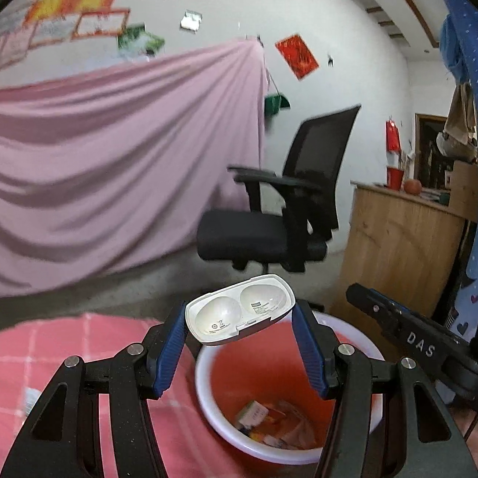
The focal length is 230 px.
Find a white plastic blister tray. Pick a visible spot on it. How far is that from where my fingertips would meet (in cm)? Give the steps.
Where the fingertips would meet: pixel (238, 307), depth: about 13.1 cm
White plastic blister tray: pixel (238, 311), depth: about 11.0 cm
Forward = object depth - fingertip depth = 11.0 - 13.1 = -2.1 cm
Right of the fingertips: about 0.0 cm
Down from the fingertips: about -0.3 cm
Total distance = sqrt(forward^2 + right^2 + down^2) = sqrt((-2.1)^2 + 0.0^2 + (-0.3)^2) = 2.1 cm
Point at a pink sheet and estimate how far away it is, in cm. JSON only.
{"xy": [91, 166], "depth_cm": 74.9}
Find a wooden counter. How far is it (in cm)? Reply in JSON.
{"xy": [396, 250], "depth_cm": 57.8}
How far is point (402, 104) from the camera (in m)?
2.004
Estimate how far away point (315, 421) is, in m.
0.372
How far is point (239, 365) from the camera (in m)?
0.347
